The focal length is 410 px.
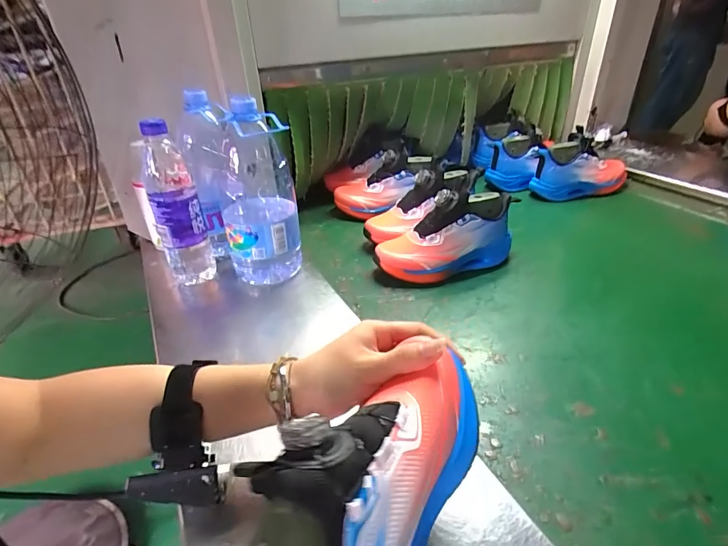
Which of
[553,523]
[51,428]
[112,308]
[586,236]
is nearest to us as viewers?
[51,428]

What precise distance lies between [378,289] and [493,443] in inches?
11.75

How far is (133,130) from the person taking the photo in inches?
25.74

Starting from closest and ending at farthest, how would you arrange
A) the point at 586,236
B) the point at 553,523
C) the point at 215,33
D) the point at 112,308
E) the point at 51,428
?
the point at 51,428, the point at 553,523, the point at 215,33, the point at 586,236, the point at 112,308

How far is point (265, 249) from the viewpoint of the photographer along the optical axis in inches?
21.92

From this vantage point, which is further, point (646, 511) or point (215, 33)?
point (215, 33)

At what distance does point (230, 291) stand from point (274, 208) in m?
0.145

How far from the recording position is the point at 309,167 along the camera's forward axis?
0.821m

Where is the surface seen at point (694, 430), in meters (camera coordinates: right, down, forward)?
(0.317, 0.152, 0.395)

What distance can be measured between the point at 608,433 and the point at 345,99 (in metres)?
0.702

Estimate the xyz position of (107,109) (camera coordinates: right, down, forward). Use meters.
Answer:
(-0.401, -0.255, 0.642)

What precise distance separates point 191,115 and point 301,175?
0.286 metres

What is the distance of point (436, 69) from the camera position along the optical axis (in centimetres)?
86.6

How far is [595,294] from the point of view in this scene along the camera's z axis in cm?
61.8

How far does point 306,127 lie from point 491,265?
1.443 feet

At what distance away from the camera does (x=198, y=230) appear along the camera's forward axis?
0.576 m

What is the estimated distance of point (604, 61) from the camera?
38.33 inches

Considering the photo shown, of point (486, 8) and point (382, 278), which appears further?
point (486, 8)

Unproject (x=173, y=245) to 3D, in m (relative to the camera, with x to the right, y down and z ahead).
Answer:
(-0.266, -0.038, 0.573)

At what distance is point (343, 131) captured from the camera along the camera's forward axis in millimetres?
871

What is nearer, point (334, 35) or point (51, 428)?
point (51, 428)

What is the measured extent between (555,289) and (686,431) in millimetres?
265

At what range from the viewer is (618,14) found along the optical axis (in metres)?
0.967
